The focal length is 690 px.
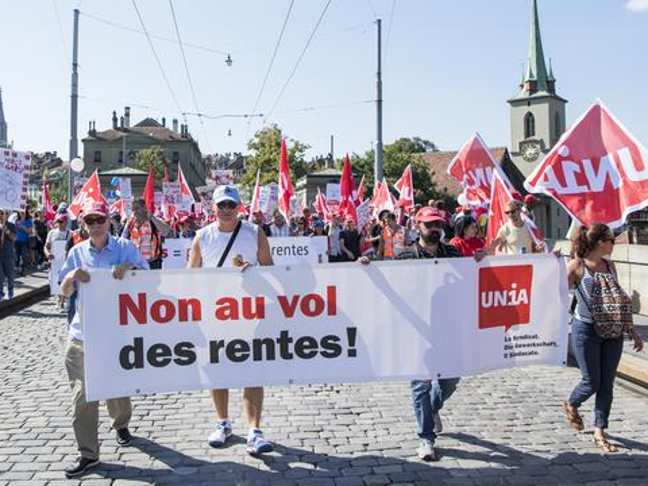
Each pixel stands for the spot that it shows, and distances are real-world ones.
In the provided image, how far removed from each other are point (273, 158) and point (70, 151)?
146ft

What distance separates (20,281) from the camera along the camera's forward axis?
57.1ft

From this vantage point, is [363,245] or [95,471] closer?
[95,471]

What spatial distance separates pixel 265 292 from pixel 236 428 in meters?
1.33

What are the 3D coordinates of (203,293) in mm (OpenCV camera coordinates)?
(-867, 363, 4927)

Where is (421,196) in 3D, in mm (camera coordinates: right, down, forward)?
(10883, -5184, 76589)

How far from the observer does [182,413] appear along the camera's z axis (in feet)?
19.7

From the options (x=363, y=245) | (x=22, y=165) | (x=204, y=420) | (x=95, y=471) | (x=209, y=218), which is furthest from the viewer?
(x=209, y=218)

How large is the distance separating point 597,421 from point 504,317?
3.26 ft

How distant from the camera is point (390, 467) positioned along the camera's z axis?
4.66m

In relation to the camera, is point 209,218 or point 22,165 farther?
point 209,218

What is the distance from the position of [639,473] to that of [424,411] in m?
1.44

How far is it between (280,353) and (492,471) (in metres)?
1.66

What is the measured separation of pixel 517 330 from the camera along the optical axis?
5.30 meters

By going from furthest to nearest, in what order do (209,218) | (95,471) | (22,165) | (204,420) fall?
(209,218), (22,165), (204,420), (95,471)

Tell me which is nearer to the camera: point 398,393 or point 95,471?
point 95,471

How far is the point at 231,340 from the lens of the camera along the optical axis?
194 inches

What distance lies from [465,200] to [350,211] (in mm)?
7624

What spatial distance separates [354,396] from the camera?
655 cm

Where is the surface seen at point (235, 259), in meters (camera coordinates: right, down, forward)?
(-0.65, 0.12, 5.05)

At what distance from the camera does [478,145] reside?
1205 cm

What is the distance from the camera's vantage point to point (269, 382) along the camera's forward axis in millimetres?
4950

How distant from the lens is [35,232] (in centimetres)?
2232
